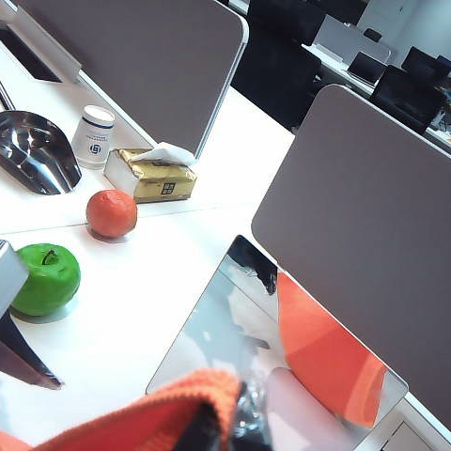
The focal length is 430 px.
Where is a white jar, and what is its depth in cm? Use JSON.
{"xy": [94, 136], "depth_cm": 77.4}
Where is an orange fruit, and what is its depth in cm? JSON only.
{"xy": [111, 212], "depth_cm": 62.6}
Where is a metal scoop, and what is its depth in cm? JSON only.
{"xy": [32, 149], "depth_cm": 71.0}
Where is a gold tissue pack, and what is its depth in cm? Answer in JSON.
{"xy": [156, 173], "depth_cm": 77.2}
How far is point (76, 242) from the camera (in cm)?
62.5
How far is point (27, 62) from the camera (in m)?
1.045
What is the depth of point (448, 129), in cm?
376.7
